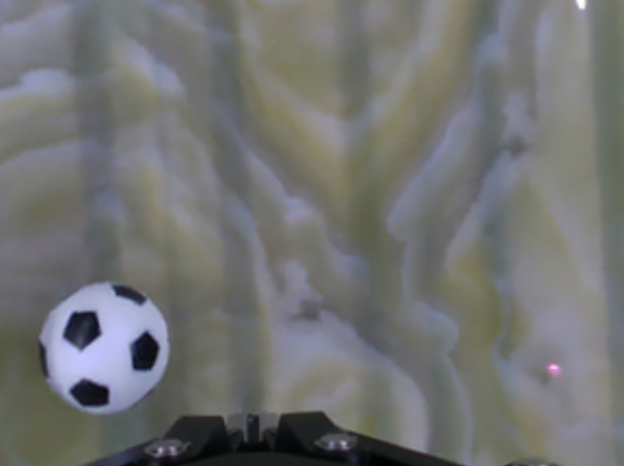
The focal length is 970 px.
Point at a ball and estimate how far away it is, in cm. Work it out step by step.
Position in the image: (104, 337)
Endpoints: (103, 283), (103, 413)
Apparent size = 413 - 283 = 130 px
Physical size ≈ 3.4 cm
Distance = focal length * physical size / apparent size = 970 * 3.4 / 130 = 25.4 cm
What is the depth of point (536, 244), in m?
0.304
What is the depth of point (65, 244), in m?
0.288
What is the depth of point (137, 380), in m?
0.260
